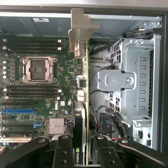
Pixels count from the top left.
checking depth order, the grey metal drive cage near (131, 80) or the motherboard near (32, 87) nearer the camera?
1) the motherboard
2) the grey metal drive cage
2

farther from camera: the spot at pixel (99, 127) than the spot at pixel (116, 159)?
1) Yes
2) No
1

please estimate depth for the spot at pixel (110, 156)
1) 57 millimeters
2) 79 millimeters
2

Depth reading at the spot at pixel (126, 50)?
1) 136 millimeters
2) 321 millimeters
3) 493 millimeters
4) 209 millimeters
2

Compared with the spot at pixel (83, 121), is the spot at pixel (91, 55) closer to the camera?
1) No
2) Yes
1

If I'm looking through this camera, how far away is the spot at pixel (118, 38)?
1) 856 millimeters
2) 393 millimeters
2

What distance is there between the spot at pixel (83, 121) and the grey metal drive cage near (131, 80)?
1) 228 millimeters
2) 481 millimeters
1

